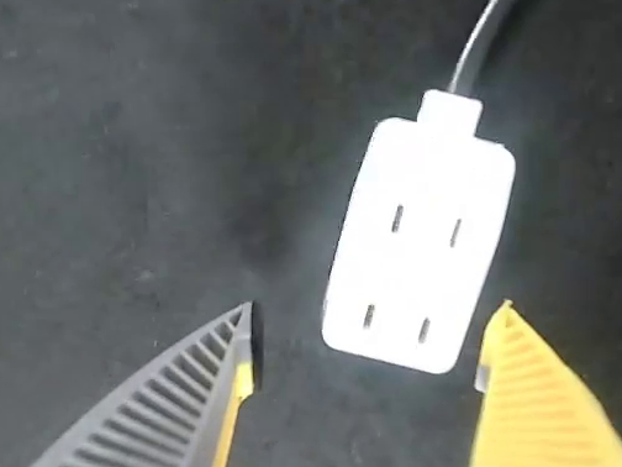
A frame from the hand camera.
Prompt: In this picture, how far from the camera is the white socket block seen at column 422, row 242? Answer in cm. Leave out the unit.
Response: 11.4

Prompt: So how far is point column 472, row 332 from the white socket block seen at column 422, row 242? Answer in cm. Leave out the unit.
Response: 3.6

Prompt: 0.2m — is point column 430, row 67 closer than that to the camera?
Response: Yep

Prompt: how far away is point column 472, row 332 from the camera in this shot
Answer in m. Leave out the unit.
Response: 0.137

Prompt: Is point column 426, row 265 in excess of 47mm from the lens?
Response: Yep

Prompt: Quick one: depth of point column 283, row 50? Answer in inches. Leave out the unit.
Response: 4.8

